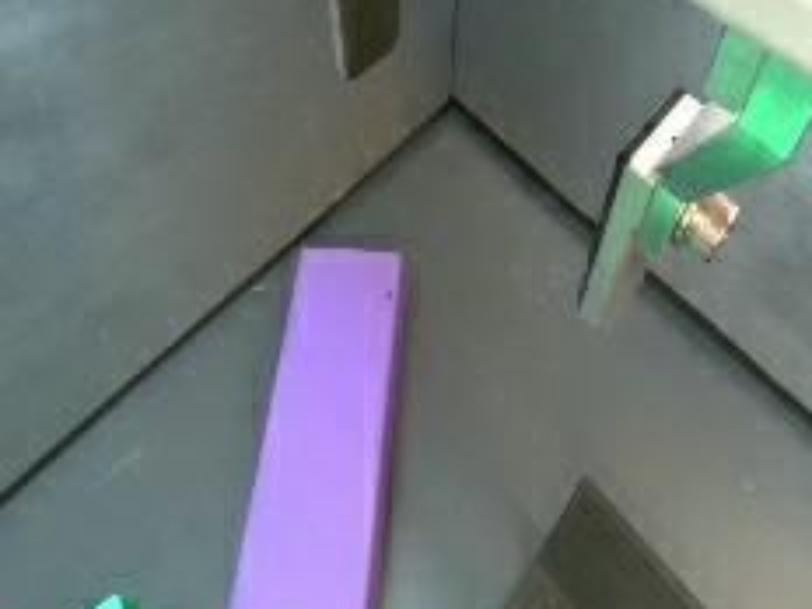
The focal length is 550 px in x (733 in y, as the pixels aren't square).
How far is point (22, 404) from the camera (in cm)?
28.1
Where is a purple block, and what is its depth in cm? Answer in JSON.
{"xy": [309, 558], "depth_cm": 23.7}
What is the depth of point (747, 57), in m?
0.092
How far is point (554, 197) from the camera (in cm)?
37.4
